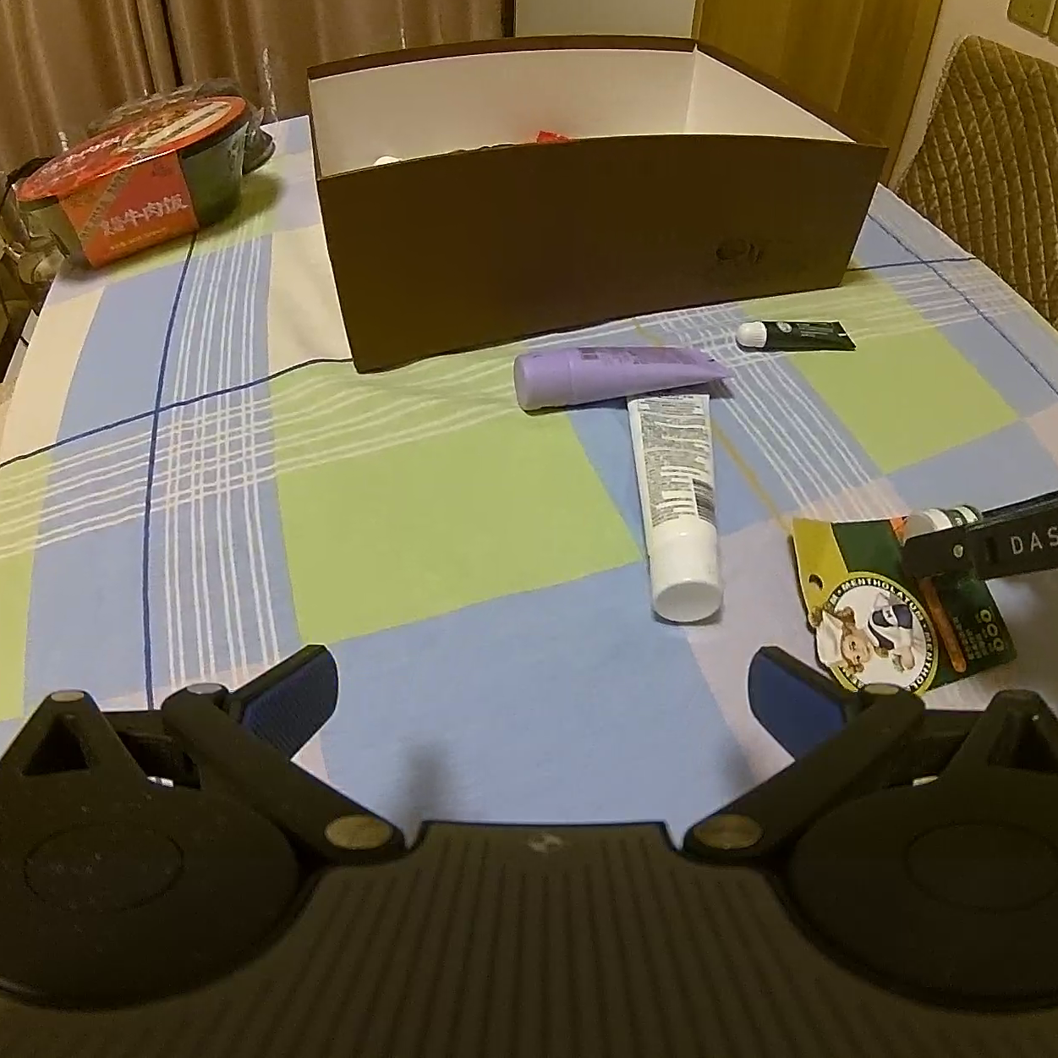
need width of the white cap located at (682, 551)
I need it in centimetres. Leave out the unit. Answer: 2.6
What is the real-world size of the white cap located at (682, 551) at its longest? I need it in centimetres. Leave out the unit. Answer: 4.1
What distance separates the brown box located at (695, 185) from the camera? I need it in centimetres. Leave out the unit. Answer: 30.1
Can you tell how far the red-lidded instant meal bowl located at (165, 174) is from the camera? I need it in centimetres. Leave out the unit. Answer: 35.6
From where this photo was taken, how far away is the white cap located at (682, 551)? I need it in centimetres. Leave out the unit. Answer: 23.6
